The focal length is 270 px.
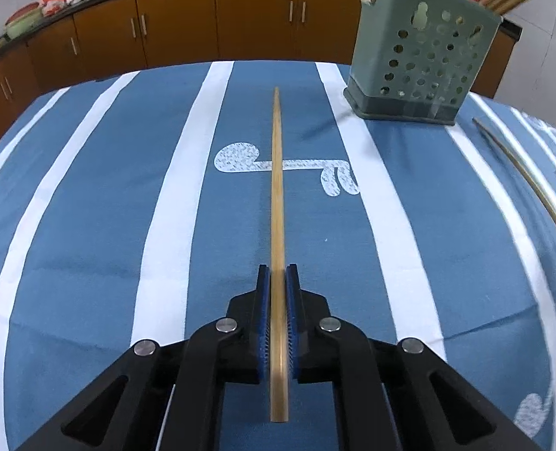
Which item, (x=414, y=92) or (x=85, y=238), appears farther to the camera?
(x=414, y=92)

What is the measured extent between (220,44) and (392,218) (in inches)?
51.38

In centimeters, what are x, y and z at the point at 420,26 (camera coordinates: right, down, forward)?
(11.6, -15.8, 14.5)

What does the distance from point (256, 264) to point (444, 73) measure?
9.46 inches

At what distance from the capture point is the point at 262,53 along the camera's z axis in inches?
44.69

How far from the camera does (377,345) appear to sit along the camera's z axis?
0.072 metres

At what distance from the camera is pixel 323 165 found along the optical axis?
0.186 metres

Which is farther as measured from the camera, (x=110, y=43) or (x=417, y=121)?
(x=110, y=43)

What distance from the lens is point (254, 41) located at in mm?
1070

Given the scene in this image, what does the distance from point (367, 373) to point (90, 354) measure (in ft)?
0.429

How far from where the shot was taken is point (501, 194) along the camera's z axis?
0.182 m

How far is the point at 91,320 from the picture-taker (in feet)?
0.366

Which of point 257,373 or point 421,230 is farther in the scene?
point 421,230

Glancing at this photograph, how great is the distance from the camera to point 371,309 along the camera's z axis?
0.127m

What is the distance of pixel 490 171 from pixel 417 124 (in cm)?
9.3

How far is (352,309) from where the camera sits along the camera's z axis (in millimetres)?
127

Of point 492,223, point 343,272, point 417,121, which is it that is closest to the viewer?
point 343,272

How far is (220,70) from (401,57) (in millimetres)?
205

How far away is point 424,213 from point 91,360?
0.223 m

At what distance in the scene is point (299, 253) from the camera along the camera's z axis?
0.145 m

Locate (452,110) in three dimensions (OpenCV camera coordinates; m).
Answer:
(0.193, -0.122, 0.225)

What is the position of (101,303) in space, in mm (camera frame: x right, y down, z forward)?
(-96, 45, 118)

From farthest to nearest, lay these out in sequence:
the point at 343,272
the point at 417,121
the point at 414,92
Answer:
the point at 417,121
the point at 414,92
the point at 343,272
